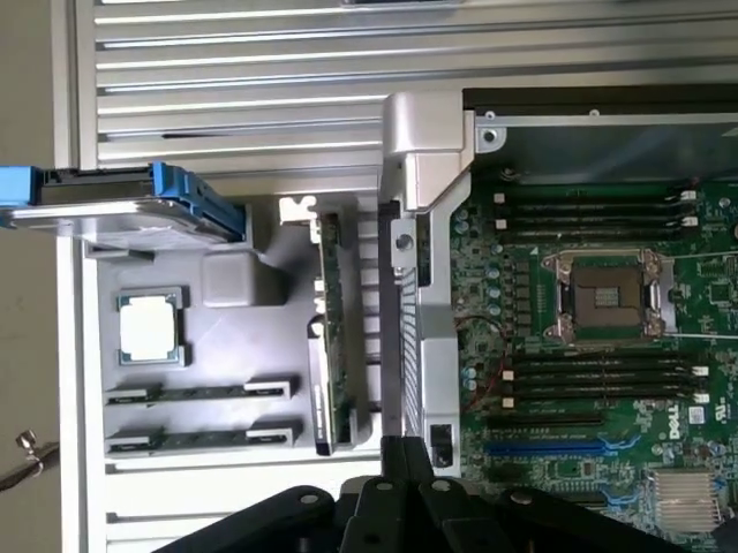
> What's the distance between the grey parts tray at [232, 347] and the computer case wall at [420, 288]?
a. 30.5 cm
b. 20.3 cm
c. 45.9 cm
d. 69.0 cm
b
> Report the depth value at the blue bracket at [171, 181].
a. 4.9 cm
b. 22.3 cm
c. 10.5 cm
b
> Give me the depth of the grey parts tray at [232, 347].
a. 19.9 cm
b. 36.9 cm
b
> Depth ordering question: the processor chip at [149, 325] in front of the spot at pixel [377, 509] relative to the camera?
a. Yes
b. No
b
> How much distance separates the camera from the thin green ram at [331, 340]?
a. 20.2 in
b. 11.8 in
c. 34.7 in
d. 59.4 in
b
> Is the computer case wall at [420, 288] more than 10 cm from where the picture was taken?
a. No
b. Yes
b
